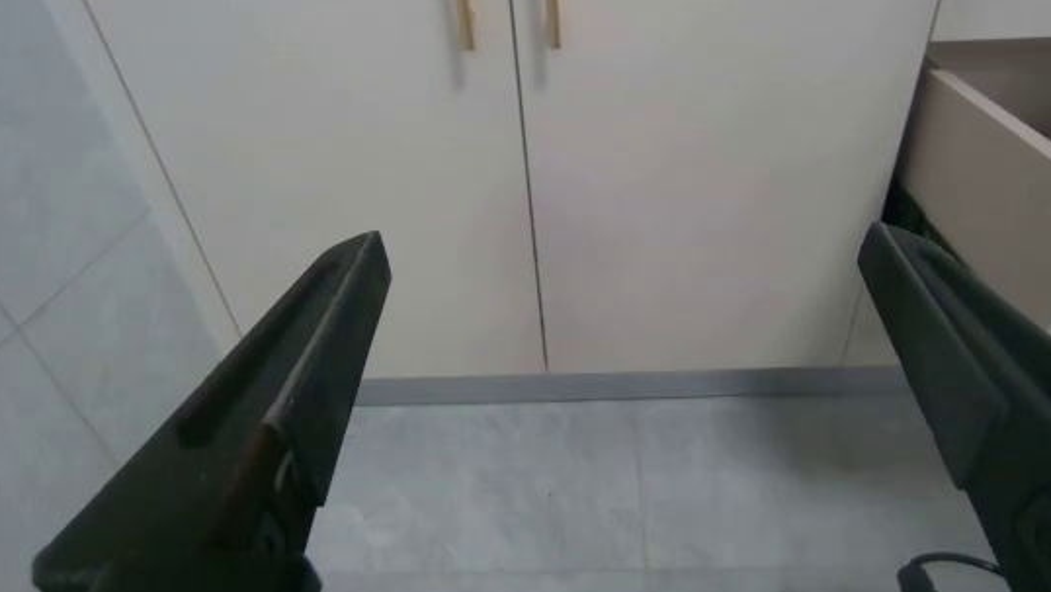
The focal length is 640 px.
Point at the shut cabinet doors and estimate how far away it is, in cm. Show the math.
Position in the image: (542, 133)
Edge pixels: (155, 147), (895, 147)
Apparent span = 895 - 155 = 740 px
True span ≈ 79.1 cm
Distance = focal length * true span / apparent span = 640 * 79.1 / 740 = 68.4 cm
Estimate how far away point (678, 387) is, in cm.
98.5
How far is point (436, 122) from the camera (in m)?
0.658
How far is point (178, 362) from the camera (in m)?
0.756
